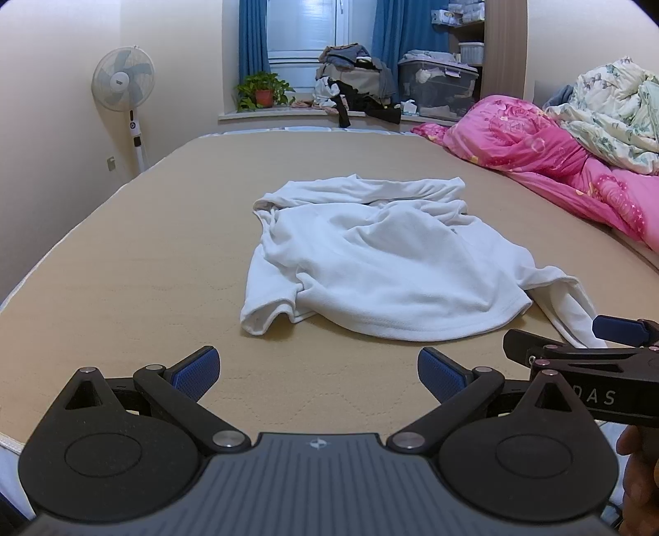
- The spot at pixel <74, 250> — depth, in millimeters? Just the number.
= 478
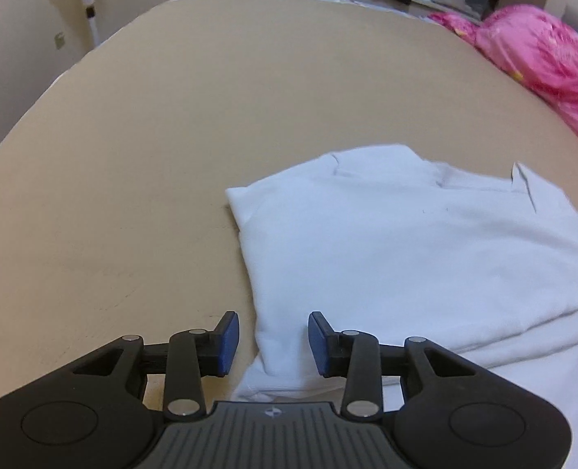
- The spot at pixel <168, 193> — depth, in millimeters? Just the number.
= 264
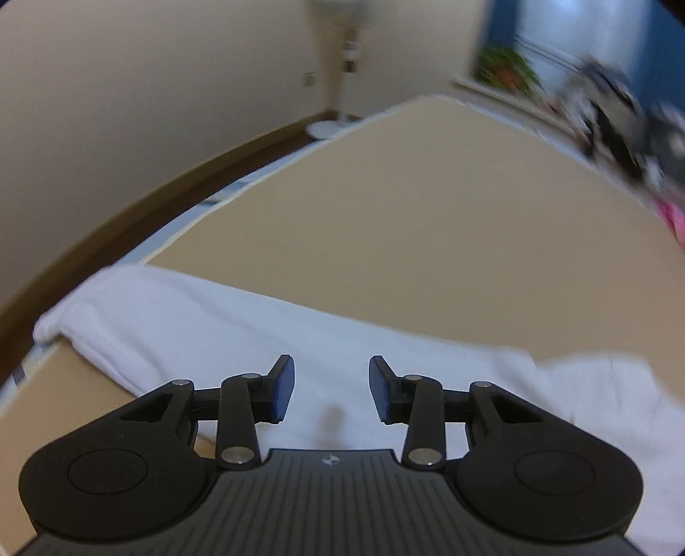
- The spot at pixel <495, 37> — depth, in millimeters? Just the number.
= 1532
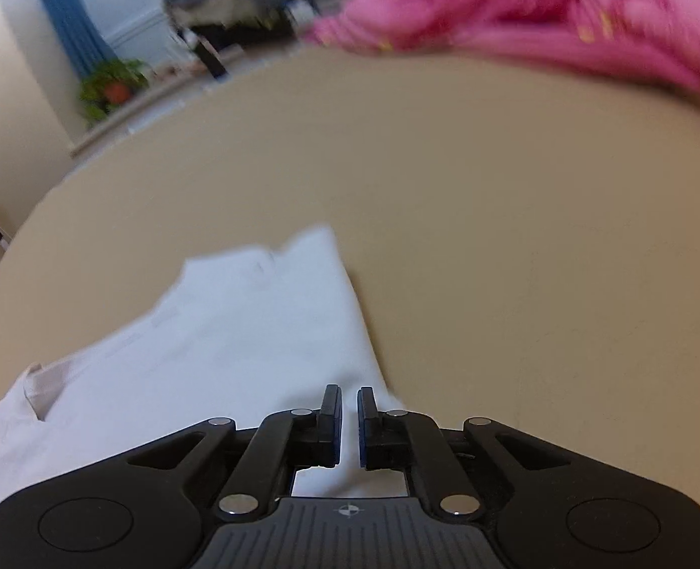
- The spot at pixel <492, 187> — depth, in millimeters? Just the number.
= 307
